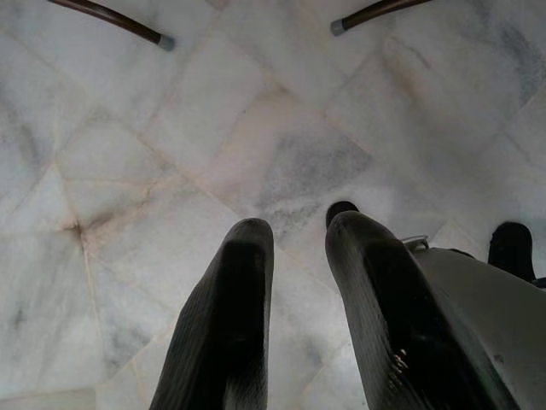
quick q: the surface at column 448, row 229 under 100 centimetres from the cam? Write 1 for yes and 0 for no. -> 1
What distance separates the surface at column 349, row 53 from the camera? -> About 66.8 centimetres from the camera.
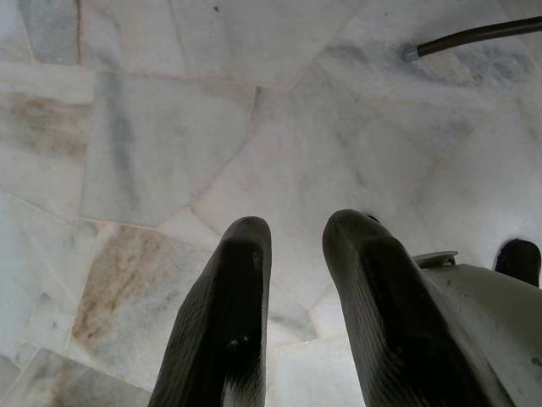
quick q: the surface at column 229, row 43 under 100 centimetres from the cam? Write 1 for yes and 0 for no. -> 1
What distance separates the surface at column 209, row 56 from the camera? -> About 73.2 centimetres from the camera.
